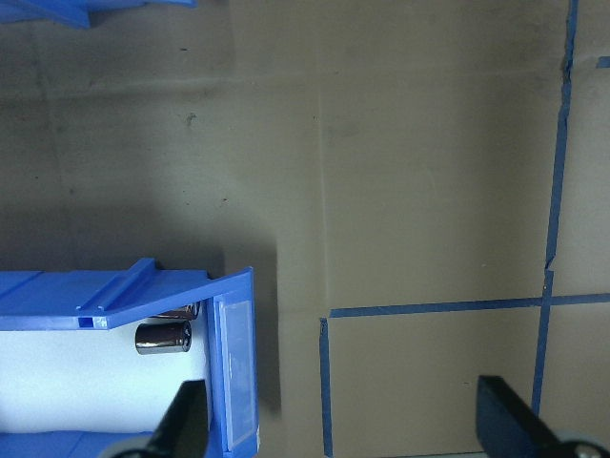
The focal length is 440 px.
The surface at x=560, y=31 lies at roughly 15.8 in from the camera.
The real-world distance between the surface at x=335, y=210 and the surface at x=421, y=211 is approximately 3.4 in.
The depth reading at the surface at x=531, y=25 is 15.8 in.
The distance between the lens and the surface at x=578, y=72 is 16.2 in.
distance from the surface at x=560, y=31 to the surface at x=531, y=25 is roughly 1.1 in
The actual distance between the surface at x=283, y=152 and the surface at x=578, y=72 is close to 11.3 in.
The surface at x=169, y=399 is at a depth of 18.2 in.
